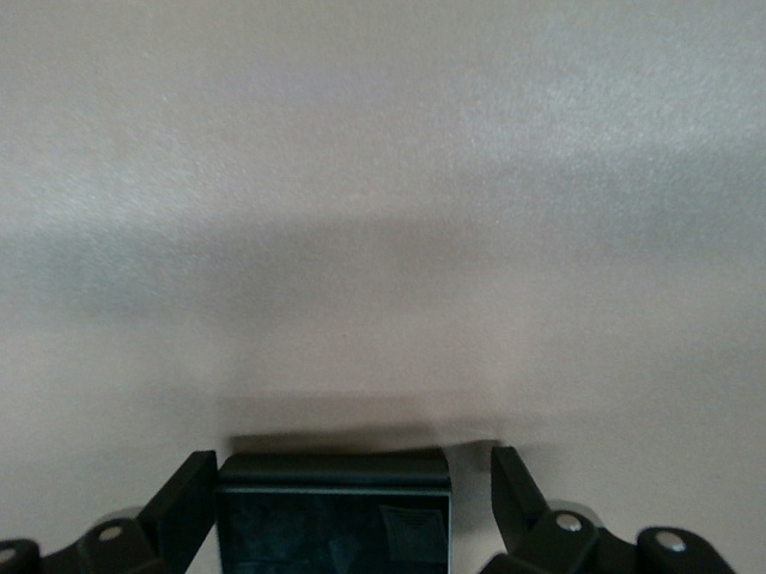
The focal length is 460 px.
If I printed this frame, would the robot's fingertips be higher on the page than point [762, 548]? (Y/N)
Y.
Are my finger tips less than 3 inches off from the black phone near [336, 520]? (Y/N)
Y.
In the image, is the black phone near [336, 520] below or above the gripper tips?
Below.
